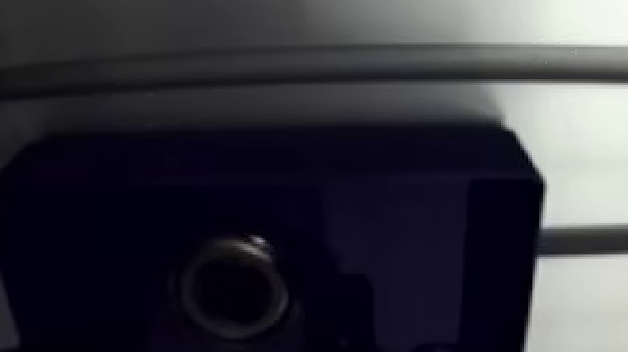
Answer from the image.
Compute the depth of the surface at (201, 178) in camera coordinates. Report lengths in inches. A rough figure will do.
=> Roughly 6 inches.
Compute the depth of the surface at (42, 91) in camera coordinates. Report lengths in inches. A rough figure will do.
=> Roughly 7 inches.
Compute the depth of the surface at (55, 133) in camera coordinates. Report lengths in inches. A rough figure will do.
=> Roughly 7 inches.
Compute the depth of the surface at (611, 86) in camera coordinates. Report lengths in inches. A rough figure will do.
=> Roughly 7 inches.
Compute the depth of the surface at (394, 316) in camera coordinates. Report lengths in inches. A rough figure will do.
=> Roughly 8 inches.
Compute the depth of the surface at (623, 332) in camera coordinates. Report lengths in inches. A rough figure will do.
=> Roughly 8 inches.
